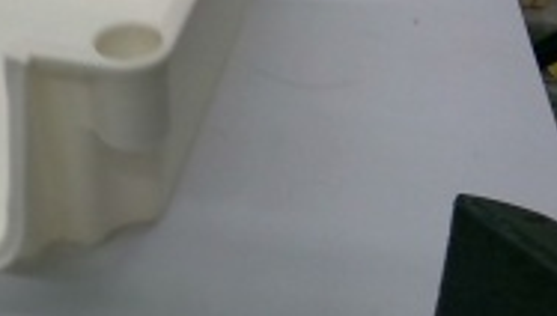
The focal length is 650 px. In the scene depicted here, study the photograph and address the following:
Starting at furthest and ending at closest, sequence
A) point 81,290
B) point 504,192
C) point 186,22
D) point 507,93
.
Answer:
point 507,93, point 504,192, point 81,290, point 186,22

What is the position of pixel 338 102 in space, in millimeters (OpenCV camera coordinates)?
(22, -22, 269)

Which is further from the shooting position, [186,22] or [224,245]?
[224,245]

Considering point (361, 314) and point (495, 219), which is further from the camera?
point (361, 314)

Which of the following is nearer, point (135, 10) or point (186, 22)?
point (186, 22)

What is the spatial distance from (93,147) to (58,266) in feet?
0.151

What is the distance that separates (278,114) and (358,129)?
0.100 ft

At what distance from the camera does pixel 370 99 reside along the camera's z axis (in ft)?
0.892

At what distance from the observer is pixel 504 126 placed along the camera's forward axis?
0.876 feet

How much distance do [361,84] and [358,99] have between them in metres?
0.011

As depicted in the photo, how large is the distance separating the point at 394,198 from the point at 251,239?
0.175 feet

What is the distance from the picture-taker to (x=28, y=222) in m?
0.172

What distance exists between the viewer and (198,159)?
0.774 ft

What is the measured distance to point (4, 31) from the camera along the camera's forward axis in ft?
0.921

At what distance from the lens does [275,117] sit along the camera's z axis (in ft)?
0.847

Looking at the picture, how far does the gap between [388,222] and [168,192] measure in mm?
73

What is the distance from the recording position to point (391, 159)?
0.247m

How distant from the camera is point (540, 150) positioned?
260 millimetres

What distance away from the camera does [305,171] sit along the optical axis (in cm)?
23.7

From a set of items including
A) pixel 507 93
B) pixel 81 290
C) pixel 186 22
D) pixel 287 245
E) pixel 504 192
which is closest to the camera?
pixel 186 22

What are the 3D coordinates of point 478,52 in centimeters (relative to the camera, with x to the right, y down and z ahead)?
(8.3, -4.5, 30.3)

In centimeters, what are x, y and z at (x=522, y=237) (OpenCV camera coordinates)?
(3.0, 1.0, 9.1)

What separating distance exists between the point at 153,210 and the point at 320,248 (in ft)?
0.179
